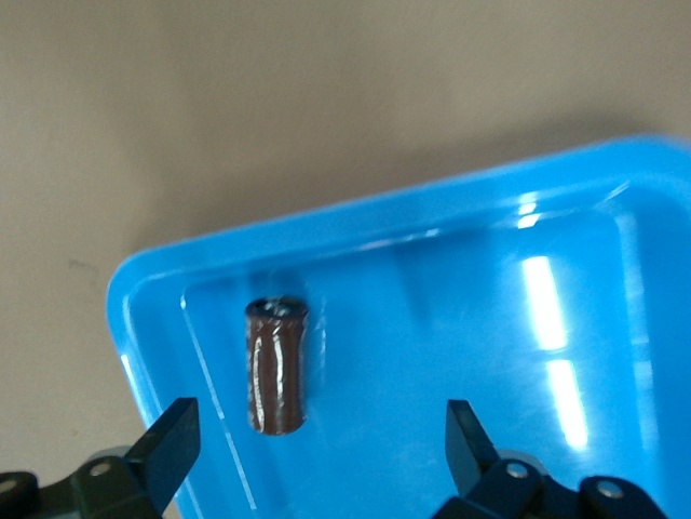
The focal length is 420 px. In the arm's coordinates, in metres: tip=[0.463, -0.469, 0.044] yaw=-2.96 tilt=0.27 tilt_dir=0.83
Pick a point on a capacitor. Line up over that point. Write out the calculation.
Capacitor: pixel (276, 364)
Spot straight below the gripper: (350, 362)
Offset right in the picture ≈ -0.029 m
Offset up in the picture ≈ 0.009 m
Picture right, in the arm's axes = (cos(yaw), sin(yaw)) = (cos(-2.96), sin(-2.96)) = (-0.984, -0.181)
Picture up, in the arm's axes = (-sin(yaw), cos(yaw)) = (0.181, -0.984)
Move = offset right × picture right + offset up × picture up = -0.029 × (-0.984, -0.181) + 0.009 × (0.181, -0.984) = (0.030, -0.004) m
New position = tip + move = (0.463, -0.469) + (0.030, -0.004) = (0.493, -0.473) m
Distance to move = √(0.030² + (-0.004)²) = 0.030 m
Lined up before moving (within 0.02 m)? 0.030 ≥ 0.02, so no
